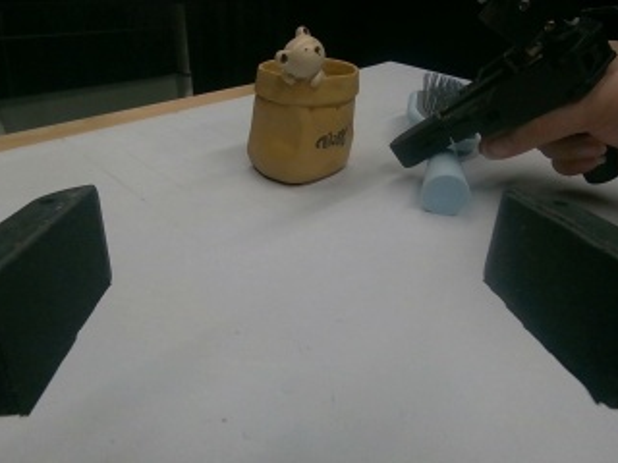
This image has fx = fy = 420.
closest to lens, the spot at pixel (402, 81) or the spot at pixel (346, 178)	the spot at pixel (346, 178)
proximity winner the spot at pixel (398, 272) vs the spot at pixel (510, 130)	the spot at pixel (398, 272)
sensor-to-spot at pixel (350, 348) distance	19.0 centimeters
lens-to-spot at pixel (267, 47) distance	242.4 centimeters
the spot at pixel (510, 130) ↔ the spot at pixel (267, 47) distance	239.5 centimeters
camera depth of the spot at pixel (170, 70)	173.1 centimeters
